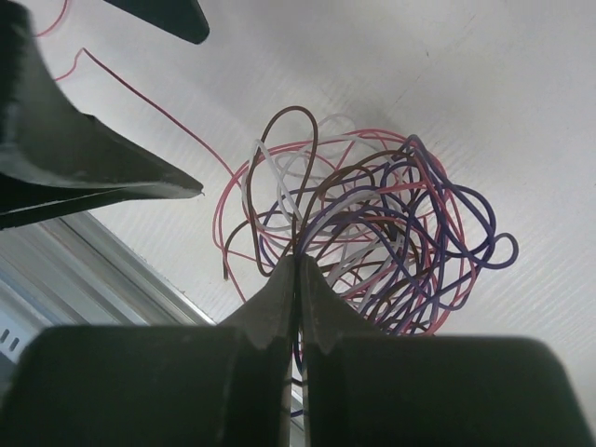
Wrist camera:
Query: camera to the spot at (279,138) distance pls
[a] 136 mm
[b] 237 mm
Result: b
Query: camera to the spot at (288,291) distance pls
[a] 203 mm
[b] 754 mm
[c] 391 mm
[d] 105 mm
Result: d
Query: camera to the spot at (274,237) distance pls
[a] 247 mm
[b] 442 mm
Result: a
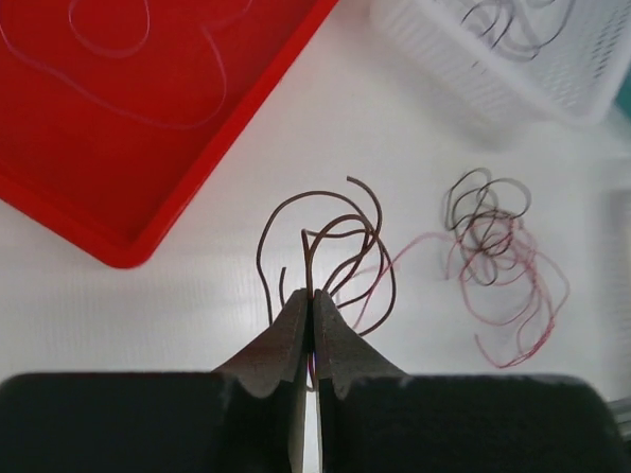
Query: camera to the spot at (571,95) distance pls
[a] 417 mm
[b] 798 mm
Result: a
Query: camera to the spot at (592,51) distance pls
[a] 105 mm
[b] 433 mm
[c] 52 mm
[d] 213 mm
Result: b
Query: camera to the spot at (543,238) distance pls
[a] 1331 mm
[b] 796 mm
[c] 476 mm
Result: c
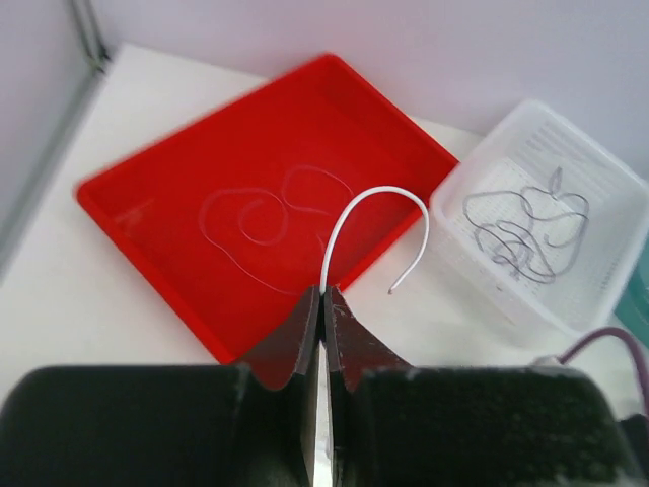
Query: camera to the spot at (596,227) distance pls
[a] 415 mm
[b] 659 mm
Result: b
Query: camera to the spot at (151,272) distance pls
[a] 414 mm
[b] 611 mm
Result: a
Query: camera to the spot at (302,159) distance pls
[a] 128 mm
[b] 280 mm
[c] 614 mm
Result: c
